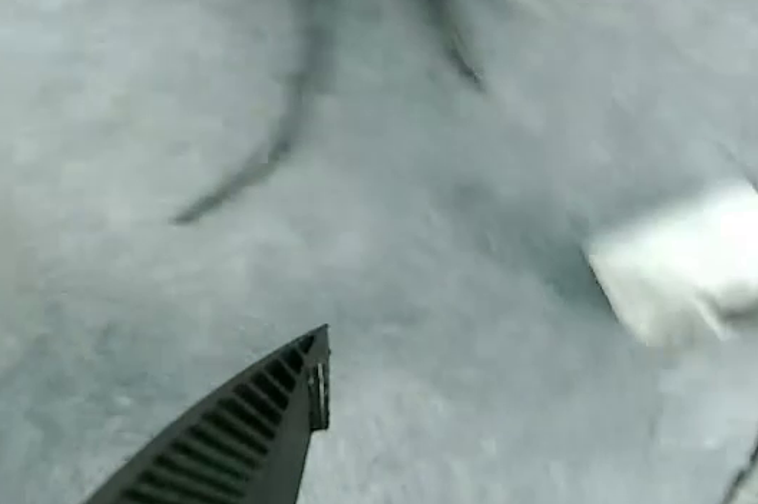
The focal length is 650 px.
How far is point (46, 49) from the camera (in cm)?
23.8
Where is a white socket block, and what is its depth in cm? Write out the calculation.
Pixel: (714, 254)
Edges: (676, 204), (722, 311)
Span in pixels = √((722 - 676)² + (311 - 204)²) = 116 px
Real span ≈ 3.6 cm
Distance from the camera = focal length × real span / span in pixels = 650 × 3.6 / 116 = 20.2 cm
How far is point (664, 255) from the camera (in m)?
0.206
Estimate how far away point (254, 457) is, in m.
0.097
